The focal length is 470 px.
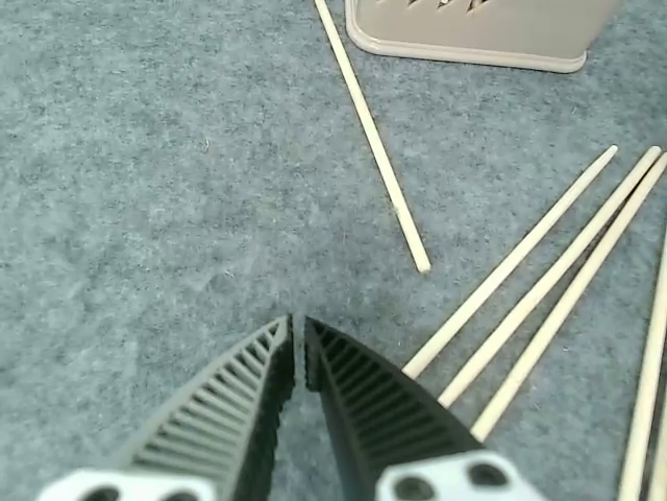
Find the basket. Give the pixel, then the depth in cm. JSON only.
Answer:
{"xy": [469, 37], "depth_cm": 21.3}

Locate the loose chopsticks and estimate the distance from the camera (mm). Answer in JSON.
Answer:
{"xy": [543, 283], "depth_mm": 179}

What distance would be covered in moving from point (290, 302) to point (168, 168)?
70 millimetres

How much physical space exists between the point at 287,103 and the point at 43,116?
0.094 metres

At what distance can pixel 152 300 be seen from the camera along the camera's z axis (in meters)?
0.159

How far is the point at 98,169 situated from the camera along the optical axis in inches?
6.93

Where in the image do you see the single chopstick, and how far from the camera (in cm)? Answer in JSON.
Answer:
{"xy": [373, 135], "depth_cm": 19.6}

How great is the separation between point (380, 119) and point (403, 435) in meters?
0.143

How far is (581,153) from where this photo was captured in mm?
205

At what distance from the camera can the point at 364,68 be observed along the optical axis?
0.684 ft

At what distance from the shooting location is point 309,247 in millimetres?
174

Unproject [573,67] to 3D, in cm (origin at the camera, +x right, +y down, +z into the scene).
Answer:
(11.6, -8.3, 21.9)

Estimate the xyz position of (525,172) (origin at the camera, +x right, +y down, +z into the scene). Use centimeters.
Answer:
(8.4, -3.1, 19.7)

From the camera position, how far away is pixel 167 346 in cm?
15.4

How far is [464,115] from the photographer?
0.670 feet

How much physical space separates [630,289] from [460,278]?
0.073 m

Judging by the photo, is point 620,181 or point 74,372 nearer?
point 74,372

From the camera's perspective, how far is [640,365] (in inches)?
7.06
